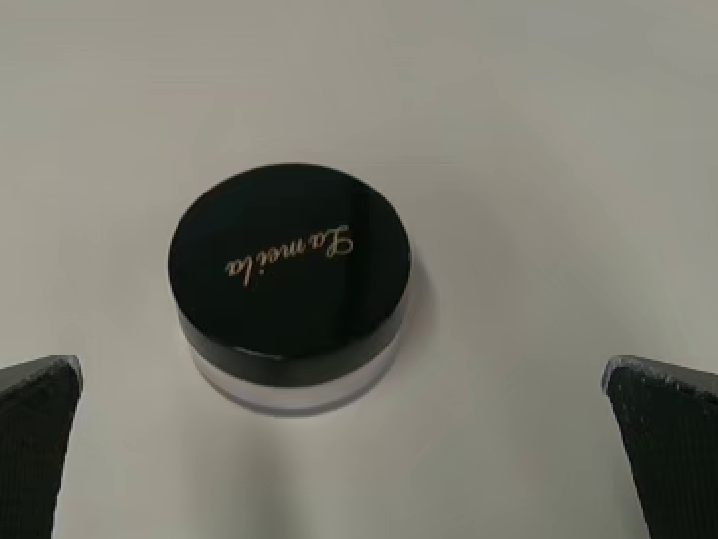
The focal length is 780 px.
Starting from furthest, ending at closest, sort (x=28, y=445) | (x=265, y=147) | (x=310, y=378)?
(x=265, y=147) > (x=310, y=378) > (x=28, y=445)

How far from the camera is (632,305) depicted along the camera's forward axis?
7.39 inches

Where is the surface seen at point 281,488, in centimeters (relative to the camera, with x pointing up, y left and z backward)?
(-4.5, 1.6, -15.9)

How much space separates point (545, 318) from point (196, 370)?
0.081m

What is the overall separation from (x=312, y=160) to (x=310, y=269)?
61 mm

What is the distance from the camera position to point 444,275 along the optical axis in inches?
7.63

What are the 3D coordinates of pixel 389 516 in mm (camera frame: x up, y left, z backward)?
(-50, -6, -155)

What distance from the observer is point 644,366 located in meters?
0.097

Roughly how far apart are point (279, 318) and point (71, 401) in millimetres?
66

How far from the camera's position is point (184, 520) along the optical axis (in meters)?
0.153

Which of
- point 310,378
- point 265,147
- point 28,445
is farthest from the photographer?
point 265,147

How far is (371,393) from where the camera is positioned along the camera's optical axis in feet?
0.570

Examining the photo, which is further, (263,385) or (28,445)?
(263,385)

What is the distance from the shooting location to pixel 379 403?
0.172 meters

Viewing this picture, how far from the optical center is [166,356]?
0.177m

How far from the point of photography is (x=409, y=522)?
0.154 m

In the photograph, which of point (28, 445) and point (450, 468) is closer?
point (28, 445)

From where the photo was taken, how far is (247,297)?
15.9 cm

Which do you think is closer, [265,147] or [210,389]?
[210,389]

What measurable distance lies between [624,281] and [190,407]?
10.6 centimetres

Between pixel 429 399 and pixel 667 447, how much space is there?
0.086 metres

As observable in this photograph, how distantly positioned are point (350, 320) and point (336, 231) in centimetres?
2.2

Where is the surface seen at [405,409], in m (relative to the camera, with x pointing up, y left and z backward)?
(-0.031, -0.010, -0.171)
